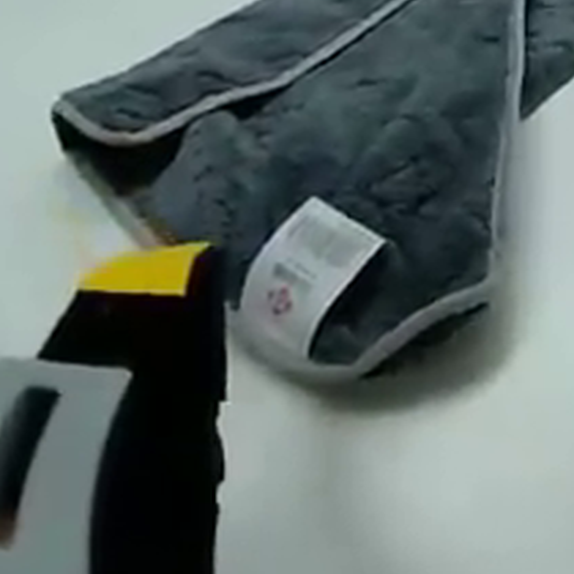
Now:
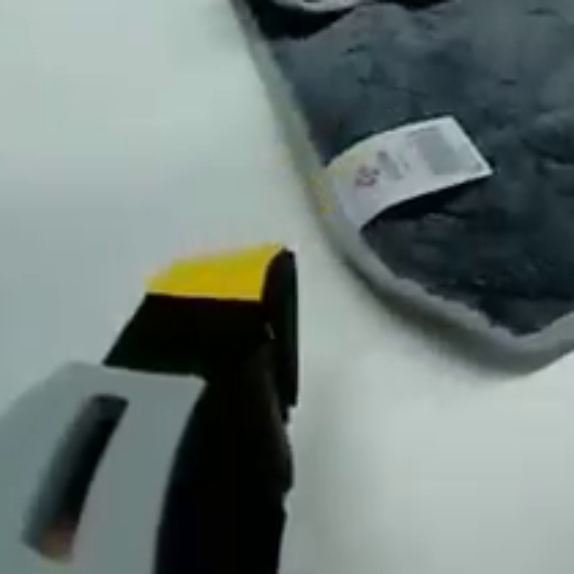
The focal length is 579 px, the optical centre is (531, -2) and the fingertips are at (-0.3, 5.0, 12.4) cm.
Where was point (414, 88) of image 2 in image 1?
[272, 196]
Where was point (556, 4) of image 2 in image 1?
[383, 66]
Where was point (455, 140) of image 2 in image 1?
[331, 221]
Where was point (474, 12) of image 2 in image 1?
[303, 101]
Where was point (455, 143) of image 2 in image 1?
[332, 224]
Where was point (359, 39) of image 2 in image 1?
[203, 161]
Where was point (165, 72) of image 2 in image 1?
[35, 253]
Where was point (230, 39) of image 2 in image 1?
[87, 203]
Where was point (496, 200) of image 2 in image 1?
[401, 263]
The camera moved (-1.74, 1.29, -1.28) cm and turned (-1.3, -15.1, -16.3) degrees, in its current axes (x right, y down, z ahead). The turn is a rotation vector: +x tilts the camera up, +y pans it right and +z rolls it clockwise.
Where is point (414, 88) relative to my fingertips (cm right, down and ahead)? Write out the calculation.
Match in image 1: (272, 196)
Lens distortion: too large to triangulate
Estimated depth ≈ 22.9 cm
Right of the camera ≈ -4.8 cm
Down from the camera ≈ 3.6 cm
From the fingertips = (right, down, depth) - fingertips = (-4.8, 3.6, 22.9) - (-0.3, 5.0, 12.4) = (-4.5, -1.4, 10.5) cm
Between the fingers? no
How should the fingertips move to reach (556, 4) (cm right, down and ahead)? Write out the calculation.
Match in image 1: (383, 66)
Lens distortion: too large to triangulate
Estimated depth ≈ 30.4 cm
Right of the camera = (x - centre x) * depth / focal length = (556 - 531) * 30.4 / 579 = 1.3 cm
Down from the camera = (y - centre y) * depth / focal length = (4 - (-2)) * 30.4 / 579 = 0.3 cm
From the fingertips = (right, down, depth) - fingertips = (1.3, 0.3, 30.4) - (-0.3, 5.0, 12.4) = (1.6, -4.7, 18.0) cm
Between the fingers? no
